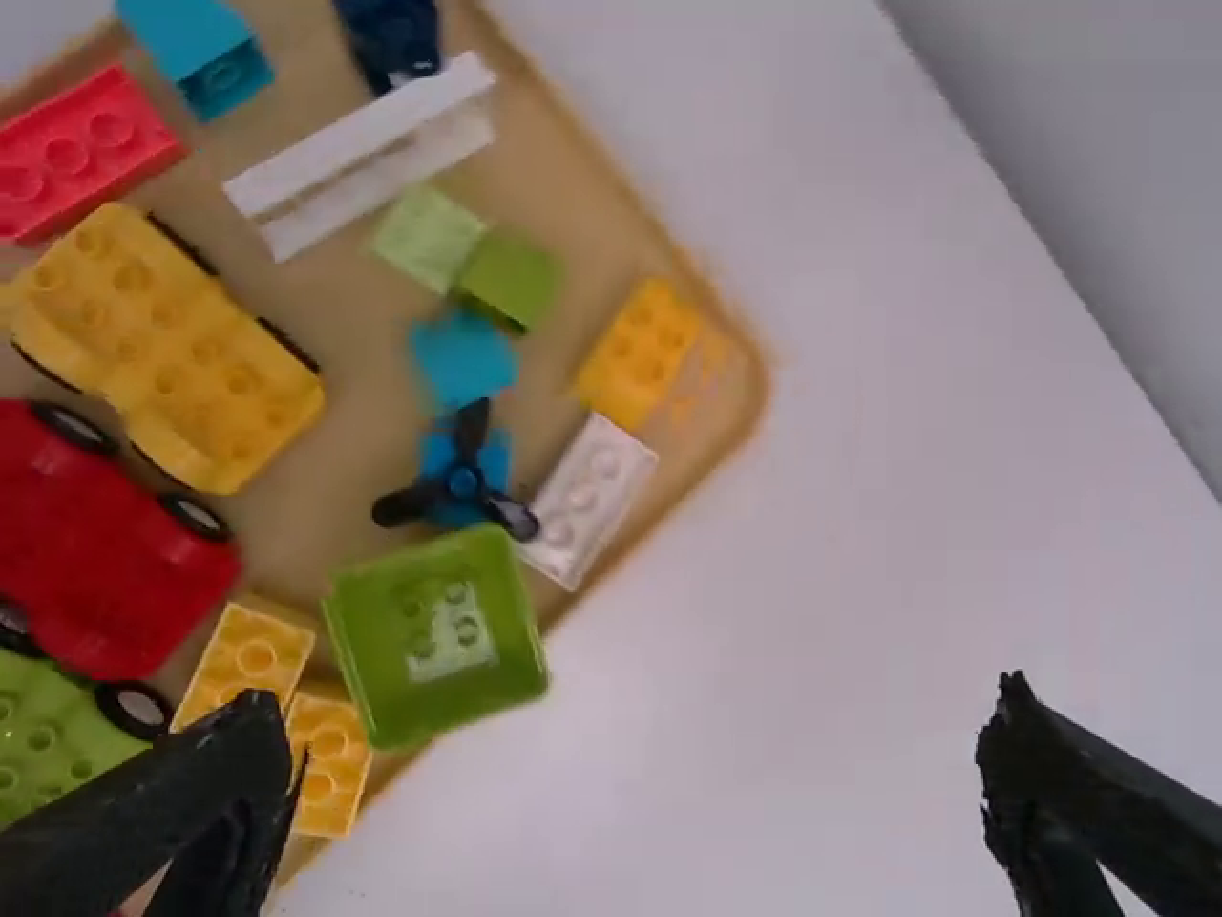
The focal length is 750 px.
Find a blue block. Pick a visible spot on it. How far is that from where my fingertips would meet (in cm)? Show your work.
Where the fingertips would meet: at (631, 736), depth ≈ 9.5 cm
Blue block: at (464, 358), depth ≈ 27.6 cm
Ahead = object depth - fingertip depth = 27.6 - 9.5 = 18.1 cm
Right of the fingertips ≈ -6.1 cm
Down from the fingertips ≈ -7.4 cm
Straight-line distance = √(ahead² + right² + down²) = √(18.1² + (-6.1)² + (-7.4)²) = 20.5 cm
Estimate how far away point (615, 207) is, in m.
0.312
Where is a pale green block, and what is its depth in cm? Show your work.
Location: (430, 234)
Edges: (390, 211), (467, 261)
Span in pixels = √((467 - 390)² + (261 - 211)²) = 92 px
Real span ≈ 3.3 cm
Depth = focal length × real span / span in pixels = 750 × 3.3 / 92 = 26.9 cm
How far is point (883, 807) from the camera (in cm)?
35.1
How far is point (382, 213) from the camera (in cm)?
29.1
